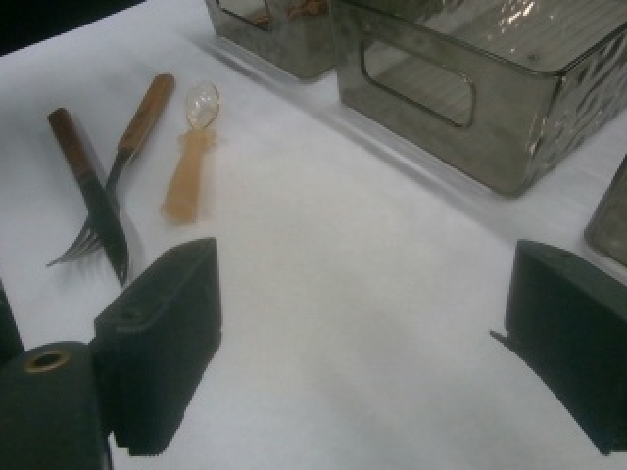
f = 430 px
Q: Compare the depth of the surface at column 247, row 404 and the surface at column 24, row 171; which is closer to the camera?
A: The surface at column 247, row 404
Q: Compare the depth of the surface at column 16, row 376 and the surface at column 104, row 237; which is closer to the camera?
A: The surface at column 16, row 376
Q: Compare the depth of the surface at column 571, row 120 and the knife at column 91, row 185; which is closer to the camera?
A: The surface at column 571, row 120
Q: Compare the depth of the surface at column 294, row 47 and the surface at column 330, row 324; which is closer to the camera?
A: The surface at column 330, row 324
